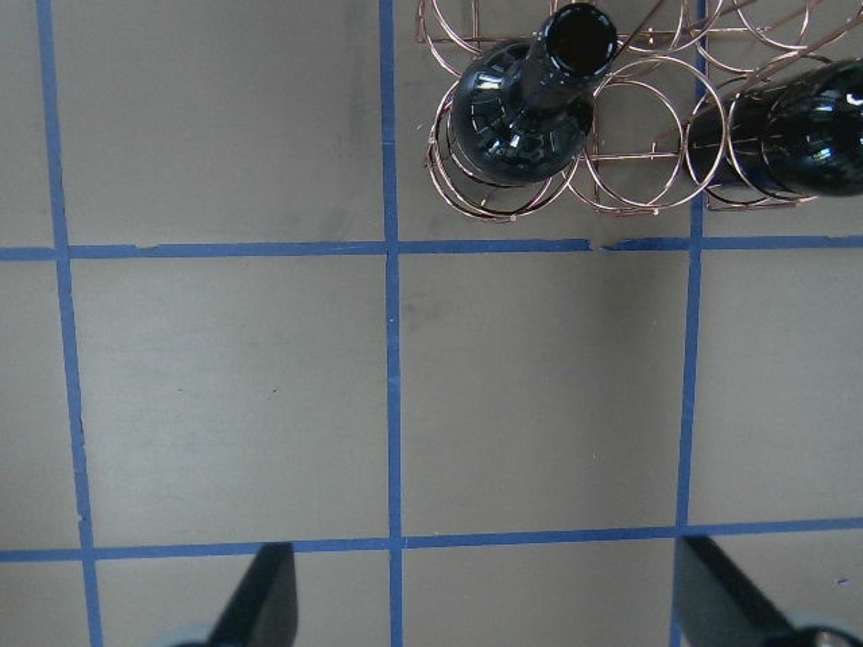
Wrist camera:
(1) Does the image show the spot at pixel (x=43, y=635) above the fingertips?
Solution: no
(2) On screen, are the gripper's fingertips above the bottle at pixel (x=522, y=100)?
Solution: no
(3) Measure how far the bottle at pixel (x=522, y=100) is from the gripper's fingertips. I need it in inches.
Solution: 7.6
